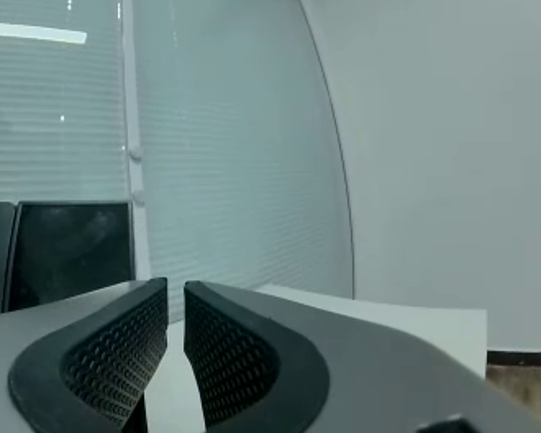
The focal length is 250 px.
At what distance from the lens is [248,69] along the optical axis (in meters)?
0.82

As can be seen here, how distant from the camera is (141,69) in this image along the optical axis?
20.14 inches

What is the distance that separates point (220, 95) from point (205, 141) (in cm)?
17.6

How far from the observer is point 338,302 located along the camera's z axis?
2.296 feet

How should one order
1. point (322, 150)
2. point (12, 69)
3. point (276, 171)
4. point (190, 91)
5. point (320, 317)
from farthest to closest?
point (322, 150) → point (276, 171) → point (190, 91) → point (12, 69) → point (320, 317)

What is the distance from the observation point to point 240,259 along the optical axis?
78.3cm

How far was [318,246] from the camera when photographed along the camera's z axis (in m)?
1.12

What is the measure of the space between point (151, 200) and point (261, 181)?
1.311 ft

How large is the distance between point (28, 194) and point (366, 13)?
1759 mm

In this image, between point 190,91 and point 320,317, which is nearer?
point 320,317

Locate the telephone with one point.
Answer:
(40, 251)

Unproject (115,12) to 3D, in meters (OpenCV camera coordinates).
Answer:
(-0.383, -0.557, 0.433)

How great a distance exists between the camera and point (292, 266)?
0.98m

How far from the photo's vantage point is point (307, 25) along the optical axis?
3.956 ft

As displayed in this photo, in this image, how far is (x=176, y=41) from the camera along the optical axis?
1.930 feet

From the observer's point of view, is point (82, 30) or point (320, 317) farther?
point (82, 30)

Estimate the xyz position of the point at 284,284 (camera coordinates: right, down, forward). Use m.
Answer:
(0.055, 0.244, 0.951)

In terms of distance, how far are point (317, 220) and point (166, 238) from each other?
68.4 cm
